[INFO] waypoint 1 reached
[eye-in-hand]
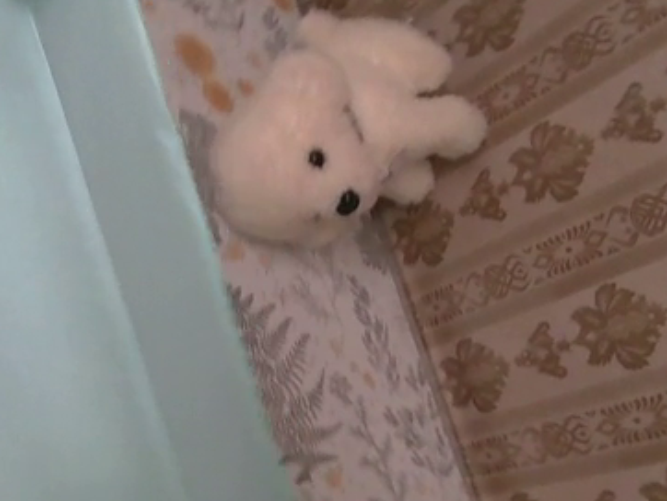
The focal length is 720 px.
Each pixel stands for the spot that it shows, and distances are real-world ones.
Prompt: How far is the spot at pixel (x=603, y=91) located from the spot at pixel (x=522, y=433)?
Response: roughly 0.287 metres

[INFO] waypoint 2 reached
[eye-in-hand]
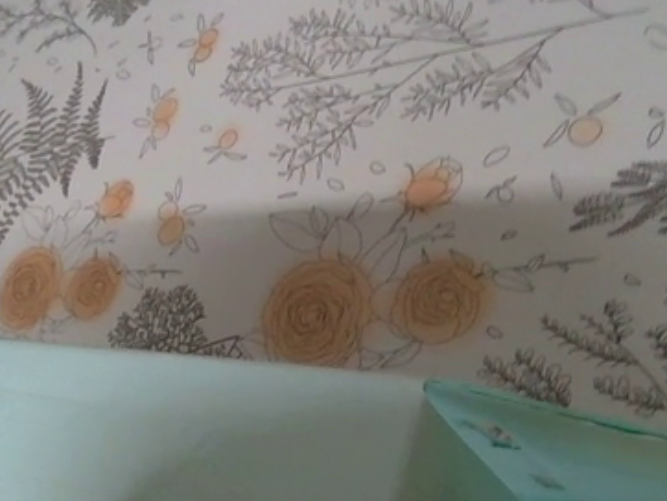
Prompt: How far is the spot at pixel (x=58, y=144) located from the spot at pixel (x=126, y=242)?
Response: Straight line: 0.082 metres.

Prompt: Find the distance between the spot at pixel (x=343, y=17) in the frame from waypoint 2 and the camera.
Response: The camera is 0.283 metres from the spot at pixel (x=343, y=17) in the frame from waypoint 2.

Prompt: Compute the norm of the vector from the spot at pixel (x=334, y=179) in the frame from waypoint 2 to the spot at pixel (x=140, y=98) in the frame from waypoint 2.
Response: Around 0.118 metres, point to point.

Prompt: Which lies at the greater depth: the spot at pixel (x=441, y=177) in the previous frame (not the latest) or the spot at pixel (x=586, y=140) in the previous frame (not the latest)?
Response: Farther: the spot at pixel (x=441, y=177) in the previous frame (not the latest)

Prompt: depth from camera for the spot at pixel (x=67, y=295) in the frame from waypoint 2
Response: It's about 0.294 metres away.

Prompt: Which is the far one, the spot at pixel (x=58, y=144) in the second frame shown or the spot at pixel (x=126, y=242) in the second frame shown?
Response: The spot at pixel (x=58, y=144) in the second frame shown, by depth.

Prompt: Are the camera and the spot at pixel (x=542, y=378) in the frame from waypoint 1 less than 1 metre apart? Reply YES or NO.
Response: YES

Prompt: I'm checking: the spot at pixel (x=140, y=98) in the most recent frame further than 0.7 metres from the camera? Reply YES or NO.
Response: NO

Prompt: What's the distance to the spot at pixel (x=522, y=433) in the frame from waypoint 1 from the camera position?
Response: Around 0.628 metres.

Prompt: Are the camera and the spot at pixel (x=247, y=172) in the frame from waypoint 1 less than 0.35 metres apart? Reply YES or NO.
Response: NO

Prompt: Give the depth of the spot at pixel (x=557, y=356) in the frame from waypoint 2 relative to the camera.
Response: Its depth is about 0.197 metres.

